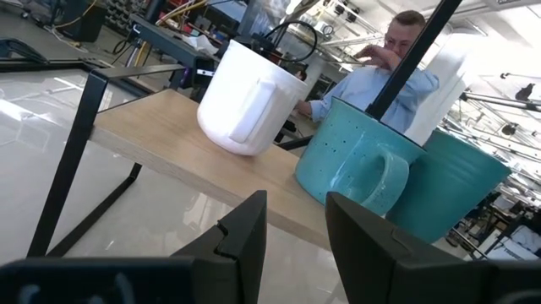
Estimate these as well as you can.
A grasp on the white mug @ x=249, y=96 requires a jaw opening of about eighty millimetres.
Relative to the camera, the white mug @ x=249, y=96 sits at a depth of two hundred thirty-four millimetres.
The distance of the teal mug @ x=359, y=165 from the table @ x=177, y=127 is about one hundred seventy-three millimetres.
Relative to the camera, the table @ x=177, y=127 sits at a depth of two hundred fifty-seven millimetres.
